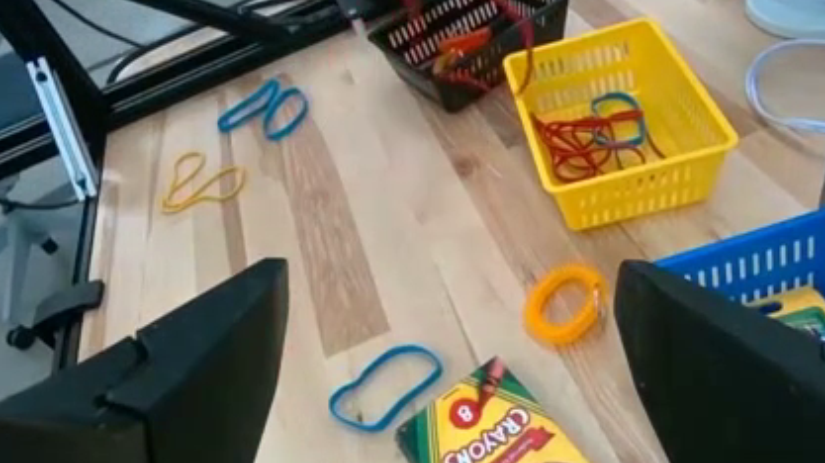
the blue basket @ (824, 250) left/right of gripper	right
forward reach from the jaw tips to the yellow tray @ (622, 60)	40 cm
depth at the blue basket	32 cm
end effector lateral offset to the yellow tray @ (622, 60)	right by 17 cm
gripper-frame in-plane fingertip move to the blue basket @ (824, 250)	right by 21 cm / down by 9 cm
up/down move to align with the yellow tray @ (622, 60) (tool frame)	down by 4 cm
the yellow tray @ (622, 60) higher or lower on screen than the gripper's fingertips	higher
